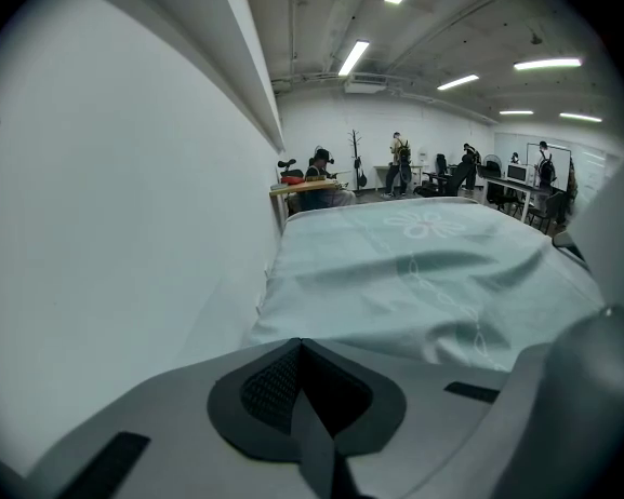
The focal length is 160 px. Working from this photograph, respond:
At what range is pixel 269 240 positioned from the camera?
1.16 meters

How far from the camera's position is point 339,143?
406.7 centimetres

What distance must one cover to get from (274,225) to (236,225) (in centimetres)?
88.7

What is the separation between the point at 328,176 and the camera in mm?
2368

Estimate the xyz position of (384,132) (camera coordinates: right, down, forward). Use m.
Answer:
(2.146, -3.445, 4.036)

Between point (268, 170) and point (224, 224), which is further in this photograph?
point (268, 170)

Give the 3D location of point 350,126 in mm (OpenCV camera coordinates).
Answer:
(1117, -3422, 3921)

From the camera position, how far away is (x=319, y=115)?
3733 millimetres

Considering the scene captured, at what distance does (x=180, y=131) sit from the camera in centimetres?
24.9

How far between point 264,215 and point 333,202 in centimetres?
131.3

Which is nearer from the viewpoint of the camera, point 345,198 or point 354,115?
point 345,198

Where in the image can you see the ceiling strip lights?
(353,57)

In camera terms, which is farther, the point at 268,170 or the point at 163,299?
the point at 268,170

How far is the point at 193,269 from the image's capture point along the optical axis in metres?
0.28

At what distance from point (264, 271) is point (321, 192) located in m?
1.65

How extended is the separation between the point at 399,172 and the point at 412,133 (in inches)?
85.03

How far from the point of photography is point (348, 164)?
433.5 cm

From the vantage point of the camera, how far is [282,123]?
12.270 feet
